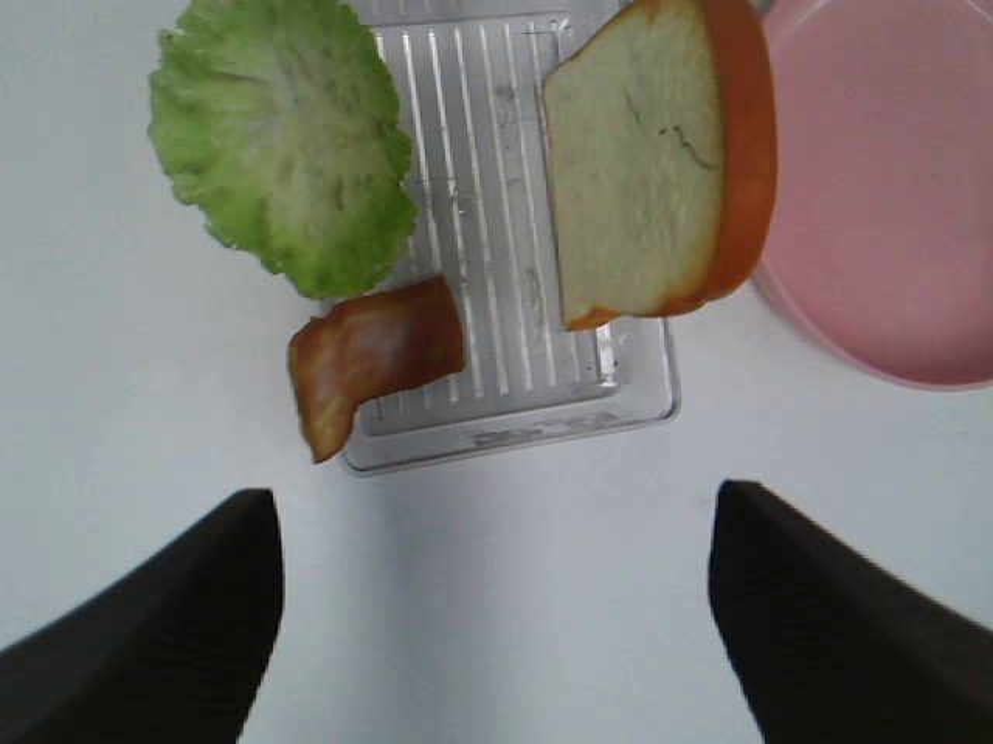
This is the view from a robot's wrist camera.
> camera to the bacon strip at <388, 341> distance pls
About 32.4cm.
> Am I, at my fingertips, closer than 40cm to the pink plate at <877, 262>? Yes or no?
Yes.
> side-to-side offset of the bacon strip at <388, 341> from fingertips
Left: 4.2cm.
